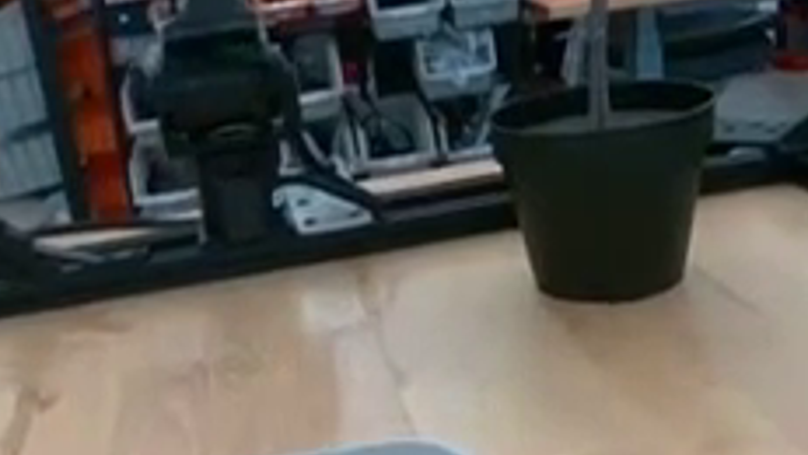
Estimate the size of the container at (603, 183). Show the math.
True size ≈ 9.4 cm
Edges: (512, 190), (697, 190)
Apparent size = 697 - 512 = 185 px
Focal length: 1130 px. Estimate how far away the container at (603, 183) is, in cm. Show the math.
Distance from the camera = focal length · true size / apparent size = 1130 · 9.4 / 185 = 57.4 cm
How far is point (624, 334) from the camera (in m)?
0.576
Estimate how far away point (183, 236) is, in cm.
79.2
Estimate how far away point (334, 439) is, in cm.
51.8
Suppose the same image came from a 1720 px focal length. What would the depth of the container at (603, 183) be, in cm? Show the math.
Distance from the camera = focal length · true size / apparent size = 1720 · 9.4 / 185 = 87.4 cm
